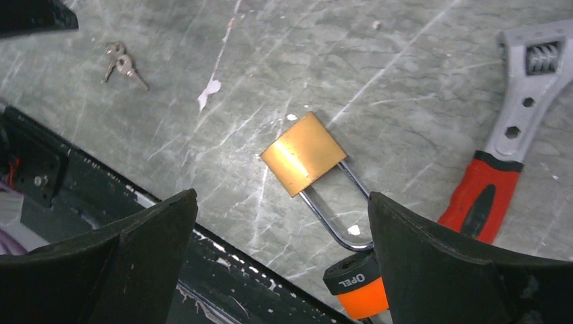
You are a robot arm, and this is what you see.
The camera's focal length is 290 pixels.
(1) 6.7 inches forward along the gripper axis — would that still leave it short of the red-handled adjustable wrench? Reply YES or NO.
Solution: NO
(2) With 18 inches more along my pointing direction, would I still be short of the small key located at <124, 64>? Reply YES or NO.
Solution: NO
(3) Camera view: the red-handled adjustable wrench left or right of the gripper?
Solution: That's right.
(4) Determine if the small key located at <124, 64> is positioned left of the end effector. Reply YES or NO.
Solution: YES
